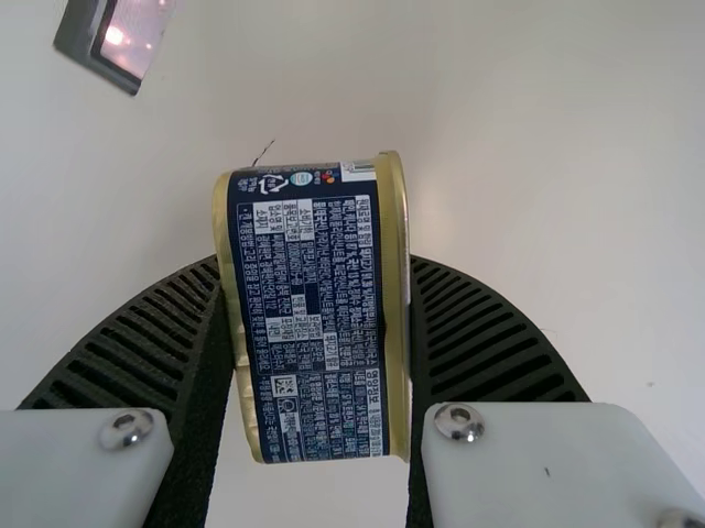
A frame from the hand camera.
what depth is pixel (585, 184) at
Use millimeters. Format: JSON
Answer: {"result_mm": 177}
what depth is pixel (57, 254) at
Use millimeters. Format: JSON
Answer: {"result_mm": 229}
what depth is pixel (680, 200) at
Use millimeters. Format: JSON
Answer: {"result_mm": 171}
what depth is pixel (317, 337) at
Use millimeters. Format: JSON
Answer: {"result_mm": 115}
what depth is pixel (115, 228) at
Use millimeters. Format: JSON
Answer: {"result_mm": 220}
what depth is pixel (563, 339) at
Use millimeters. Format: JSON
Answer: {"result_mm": 188}
